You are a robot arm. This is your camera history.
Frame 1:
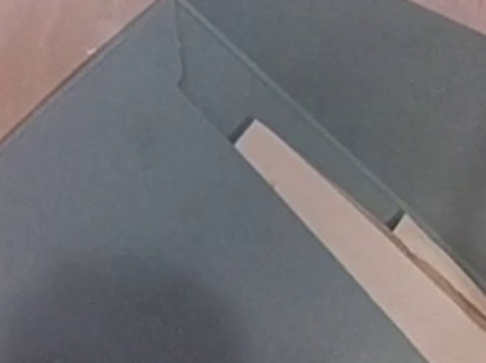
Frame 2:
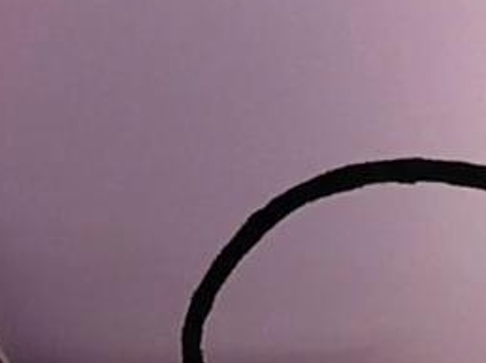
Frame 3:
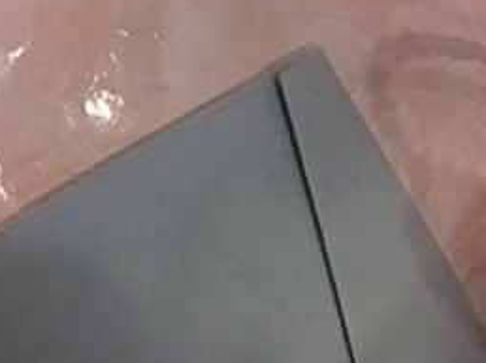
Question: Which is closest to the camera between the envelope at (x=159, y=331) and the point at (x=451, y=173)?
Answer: the envelope at (x=159, y=331)

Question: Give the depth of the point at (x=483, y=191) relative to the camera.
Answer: 0.163 m

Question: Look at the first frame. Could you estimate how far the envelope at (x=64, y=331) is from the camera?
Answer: 0.099 m

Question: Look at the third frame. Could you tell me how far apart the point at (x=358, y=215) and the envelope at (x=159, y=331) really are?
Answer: 0.051 m

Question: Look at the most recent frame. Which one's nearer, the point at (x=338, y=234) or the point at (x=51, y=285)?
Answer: the point at (x=51, y=285)

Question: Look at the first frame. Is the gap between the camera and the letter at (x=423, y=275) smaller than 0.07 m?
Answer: no

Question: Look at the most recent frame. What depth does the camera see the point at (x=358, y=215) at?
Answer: 0.136 m

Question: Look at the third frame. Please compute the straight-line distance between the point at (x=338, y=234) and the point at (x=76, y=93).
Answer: 0.058 m

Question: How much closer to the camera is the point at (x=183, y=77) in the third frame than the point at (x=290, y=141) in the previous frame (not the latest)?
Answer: 0.491 m

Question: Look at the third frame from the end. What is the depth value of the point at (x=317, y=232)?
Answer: 0.123 m

